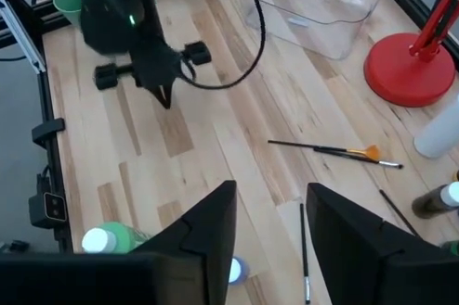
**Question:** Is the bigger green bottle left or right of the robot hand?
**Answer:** The bigger green bottle? left.

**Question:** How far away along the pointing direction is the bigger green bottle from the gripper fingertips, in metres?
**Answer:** That'd be 0.17 m.

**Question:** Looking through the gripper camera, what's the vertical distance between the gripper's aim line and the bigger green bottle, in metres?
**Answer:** Around 0.15 m down, I think.

